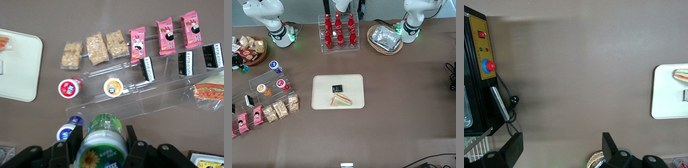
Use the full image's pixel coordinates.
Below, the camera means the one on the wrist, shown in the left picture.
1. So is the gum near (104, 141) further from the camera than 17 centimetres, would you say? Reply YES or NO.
NO
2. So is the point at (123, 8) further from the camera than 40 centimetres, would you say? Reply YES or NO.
YES
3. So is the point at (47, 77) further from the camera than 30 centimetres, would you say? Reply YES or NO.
YES
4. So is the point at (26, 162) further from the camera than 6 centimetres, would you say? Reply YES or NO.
YES
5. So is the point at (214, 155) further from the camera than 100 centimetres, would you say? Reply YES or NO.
NO
